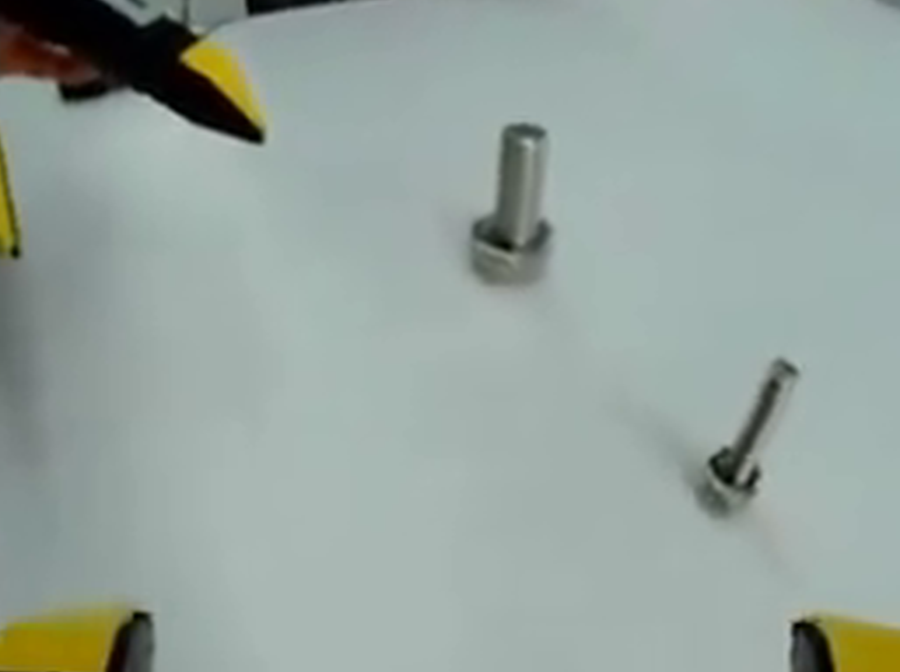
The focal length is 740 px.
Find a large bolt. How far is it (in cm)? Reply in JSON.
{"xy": [509, 243], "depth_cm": 31.5}
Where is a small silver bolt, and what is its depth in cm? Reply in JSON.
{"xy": [737, 470], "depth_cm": 22.0}
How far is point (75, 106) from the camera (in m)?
0.467
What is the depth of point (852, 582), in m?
0.203
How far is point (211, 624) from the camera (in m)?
0.190
